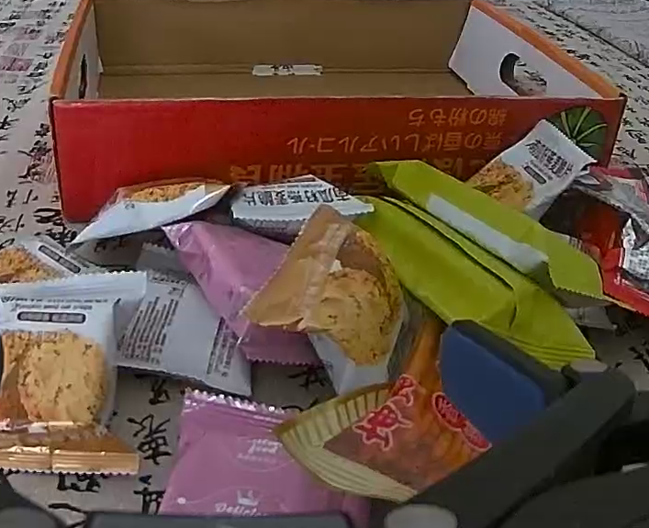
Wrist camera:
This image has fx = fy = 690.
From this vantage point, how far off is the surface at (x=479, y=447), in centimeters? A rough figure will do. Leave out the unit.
20
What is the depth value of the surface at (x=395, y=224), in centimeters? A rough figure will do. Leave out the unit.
30
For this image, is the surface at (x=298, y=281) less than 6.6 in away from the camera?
No.
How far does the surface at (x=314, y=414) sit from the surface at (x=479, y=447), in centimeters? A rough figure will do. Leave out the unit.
5
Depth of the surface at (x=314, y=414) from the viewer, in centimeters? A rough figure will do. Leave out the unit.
20
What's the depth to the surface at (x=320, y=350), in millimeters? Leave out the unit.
234
